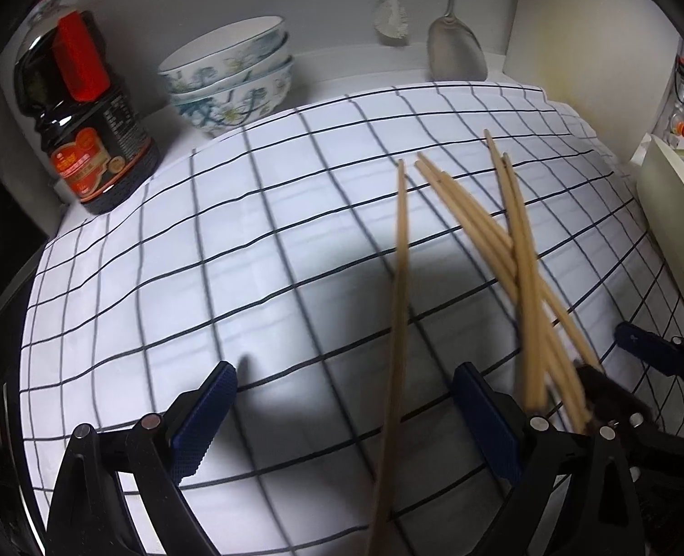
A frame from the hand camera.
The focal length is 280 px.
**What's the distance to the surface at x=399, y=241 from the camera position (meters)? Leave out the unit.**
0.152

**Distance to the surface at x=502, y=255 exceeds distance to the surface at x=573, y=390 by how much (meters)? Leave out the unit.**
0.045

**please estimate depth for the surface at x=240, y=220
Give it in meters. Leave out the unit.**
0.163

